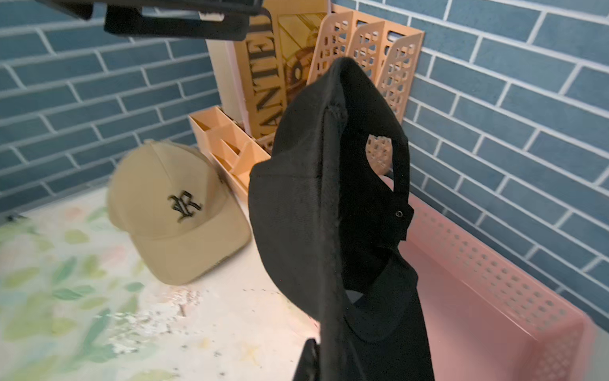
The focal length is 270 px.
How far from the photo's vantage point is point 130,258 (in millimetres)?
464

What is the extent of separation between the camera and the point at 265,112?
0.56m

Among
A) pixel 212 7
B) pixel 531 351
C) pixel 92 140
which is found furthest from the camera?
pixel 92 140

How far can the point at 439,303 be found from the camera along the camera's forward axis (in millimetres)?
407

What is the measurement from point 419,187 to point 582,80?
315 millimetres

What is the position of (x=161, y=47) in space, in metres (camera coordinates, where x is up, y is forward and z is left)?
(0.284, 0.594, 0.304)

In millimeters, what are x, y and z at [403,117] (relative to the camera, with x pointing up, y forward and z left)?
(140, 544, -209)

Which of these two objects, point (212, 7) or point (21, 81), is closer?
point (212, 7)

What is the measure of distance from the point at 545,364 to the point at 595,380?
0.248 ft

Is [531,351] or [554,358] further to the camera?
[531,351]

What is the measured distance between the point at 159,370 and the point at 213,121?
0.47 metres

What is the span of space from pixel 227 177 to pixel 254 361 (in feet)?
1.06

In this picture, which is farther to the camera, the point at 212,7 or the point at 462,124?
the point at 462,124

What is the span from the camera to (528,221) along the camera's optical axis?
429mm

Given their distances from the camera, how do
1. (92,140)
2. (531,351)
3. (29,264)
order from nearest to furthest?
1. (531,351)
2. (29,264)
3. (92,140)

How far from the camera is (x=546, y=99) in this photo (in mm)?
349

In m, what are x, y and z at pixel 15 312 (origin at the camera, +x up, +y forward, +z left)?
(-0.162, 0.404, 0.412)

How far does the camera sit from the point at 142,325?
0.39 m

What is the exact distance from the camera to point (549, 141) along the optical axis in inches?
14.43

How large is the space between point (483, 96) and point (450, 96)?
0.173ft

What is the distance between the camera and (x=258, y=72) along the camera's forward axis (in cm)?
51.8

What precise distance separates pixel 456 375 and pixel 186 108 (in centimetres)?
73.9

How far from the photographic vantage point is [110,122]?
23.82 inches
